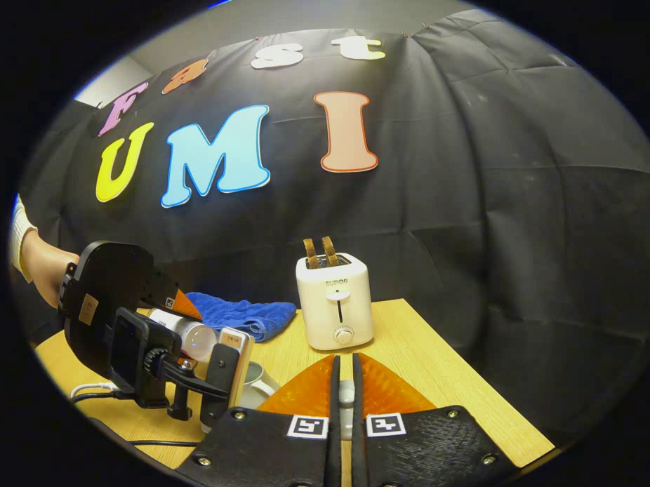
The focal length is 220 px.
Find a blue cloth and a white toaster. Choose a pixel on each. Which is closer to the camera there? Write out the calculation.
Blue cloth: pixel (262, 320), depth ~ 42.1 cm
White toaster: pixel (334, 286), depth ~ 34.6 cm
Compare the depths: 34.6 < 42.1
Closer to the camera: white toaster
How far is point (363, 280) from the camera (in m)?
0.360
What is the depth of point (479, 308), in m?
0.488
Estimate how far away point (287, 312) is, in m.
0.506
